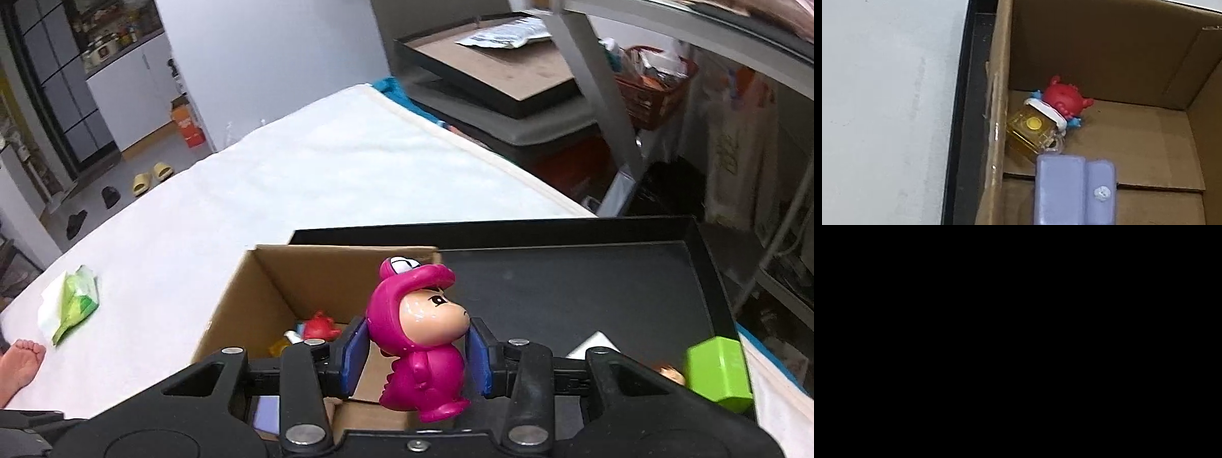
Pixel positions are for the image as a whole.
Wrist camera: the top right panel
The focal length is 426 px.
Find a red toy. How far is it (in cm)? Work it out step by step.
Pixel: (1063, 99)
Edge pixels: (1048, 84), (1082, 112)
Size in pixels = sqrt((1082 - 1048)^2 + (112 - 84)^2) = 44 px
True size: about 2.6 cm
Distance from the camera = focal length * true size / size in pixels = 426 * 2.6 / 44 = 25.2 cm
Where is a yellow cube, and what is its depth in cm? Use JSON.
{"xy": [1031, 131], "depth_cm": 23.5}
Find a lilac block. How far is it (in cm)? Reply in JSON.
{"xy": [1072, 200], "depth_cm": 20.1}
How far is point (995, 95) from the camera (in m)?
0.165
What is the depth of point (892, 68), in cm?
29.7
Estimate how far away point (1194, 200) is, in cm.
24.2
